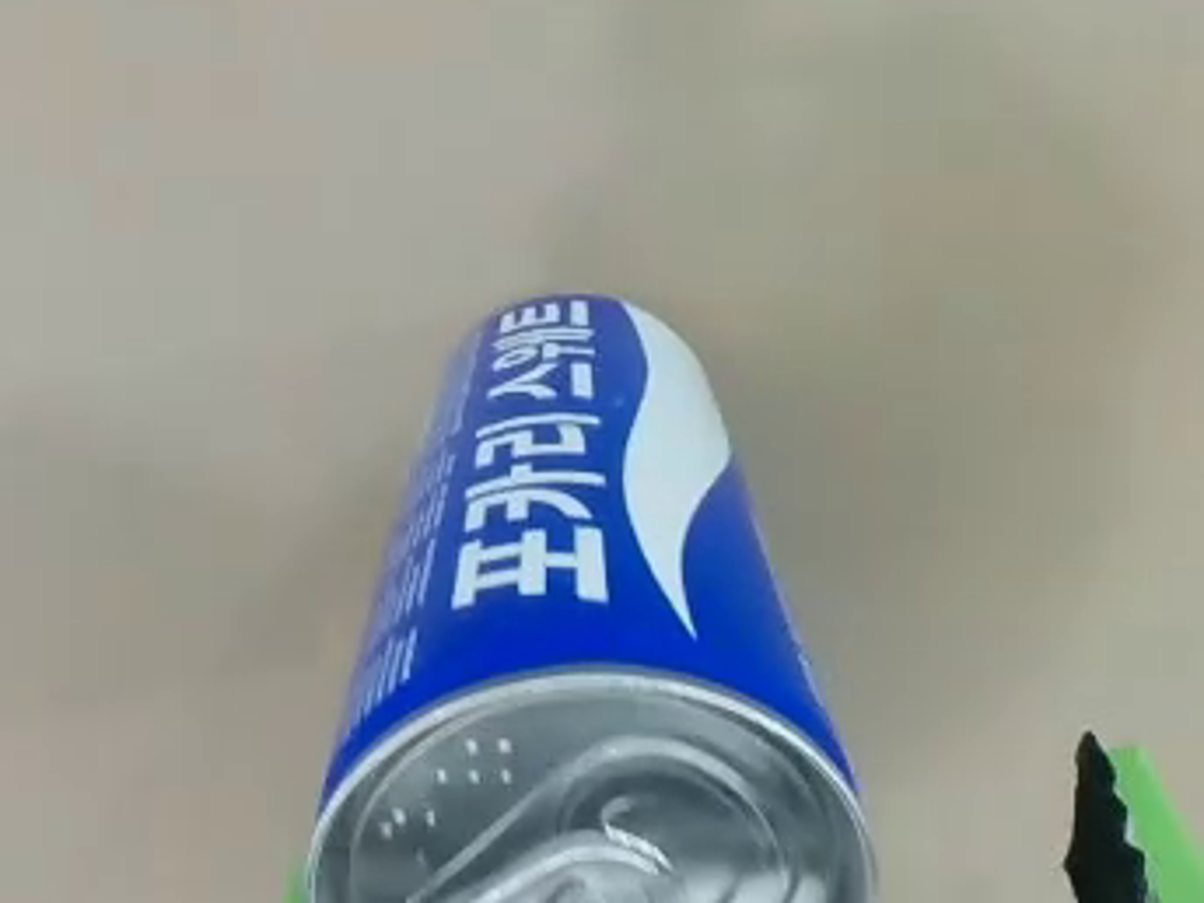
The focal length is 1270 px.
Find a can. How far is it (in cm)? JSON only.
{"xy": [593, 866], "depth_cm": 10.9}
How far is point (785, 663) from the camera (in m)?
0.117
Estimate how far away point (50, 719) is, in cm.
24.8
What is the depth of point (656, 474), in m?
0.148
